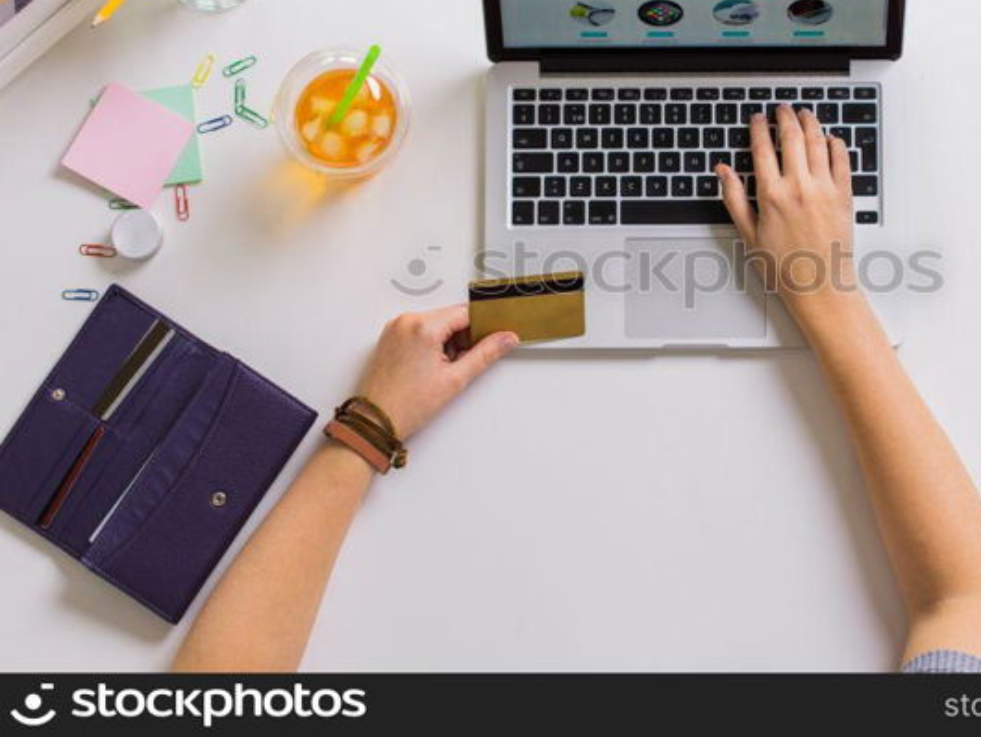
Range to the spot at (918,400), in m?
1.156 metres

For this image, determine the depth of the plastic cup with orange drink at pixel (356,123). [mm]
1187 millimetres

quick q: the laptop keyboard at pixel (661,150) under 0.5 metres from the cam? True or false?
false

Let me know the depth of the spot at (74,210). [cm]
119.4 centimetres

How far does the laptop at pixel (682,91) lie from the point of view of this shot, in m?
1.187 metres

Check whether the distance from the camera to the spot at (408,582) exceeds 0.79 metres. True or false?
true

